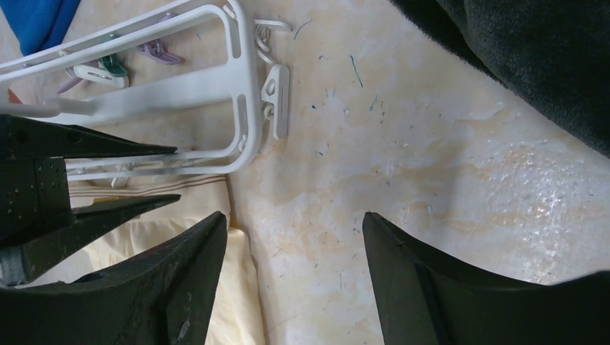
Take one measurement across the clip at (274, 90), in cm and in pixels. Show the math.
Real size ~ 5.3 cm
Edges: (273, 136), (276, 64)
Apparent size = sqrt((276 - 273)**2 + (136 - 64)**2) = 72 px
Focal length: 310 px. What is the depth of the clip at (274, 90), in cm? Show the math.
Distance = focal length * real size / apparent size = 310 * 5.3 / 72 = 22.8 cm
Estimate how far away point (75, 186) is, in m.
0.328
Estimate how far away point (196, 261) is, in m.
0.105
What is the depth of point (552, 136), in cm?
16.5
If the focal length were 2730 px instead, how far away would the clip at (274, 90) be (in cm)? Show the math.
Distance = focal length * real size / apparent size = 2730 * 5.3 / 72 = 201.0 cm
